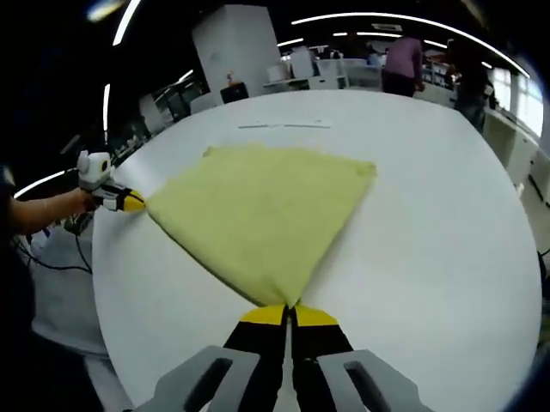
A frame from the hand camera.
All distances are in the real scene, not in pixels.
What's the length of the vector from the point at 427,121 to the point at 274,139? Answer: Approx. 42.9 cm
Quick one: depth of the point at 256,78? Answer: Approx. 224.5 cm
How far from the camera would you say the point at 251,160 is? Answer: Approx. 28.9 cm
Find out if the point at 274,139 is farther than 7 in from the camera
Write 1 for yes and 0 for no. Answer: 1
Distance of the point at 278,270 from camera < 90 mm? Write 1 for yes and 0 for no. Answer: 0
